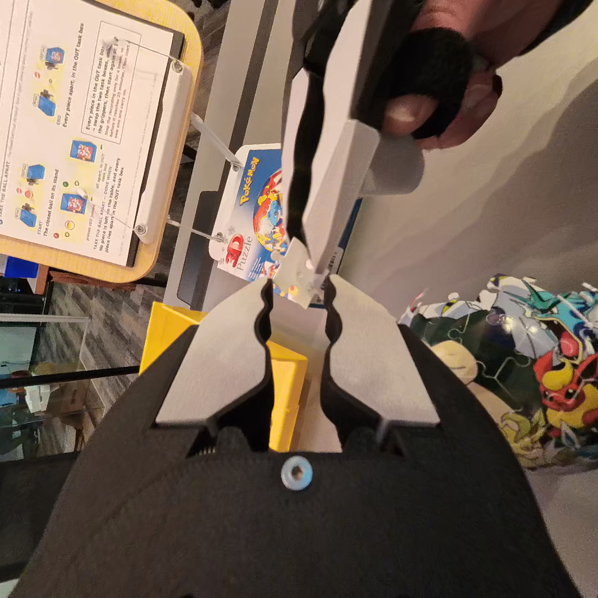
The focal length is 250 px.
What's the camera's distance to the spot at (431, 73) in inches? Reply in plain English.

The depth of the spot at (431, 73) is 3.8 in.

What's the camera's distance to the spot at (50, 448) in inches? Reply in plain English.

The depth of the spot at (50, 448) is 151.7 in.

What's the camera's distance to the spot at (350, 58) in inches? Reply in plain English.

The depth of the spot at (350, 58) is 3.7 in.

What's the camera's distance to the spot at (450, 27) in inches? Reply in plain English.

The depth of the spot at (450, 27) is 3.7 in.

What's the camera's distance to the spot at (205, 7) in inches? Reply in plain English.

The depth of the spot at (205, 7) is 87.9 in.

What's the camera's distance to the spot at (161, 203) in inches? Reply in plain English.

The depth of the spot at (161, 203) is 12.4 in.

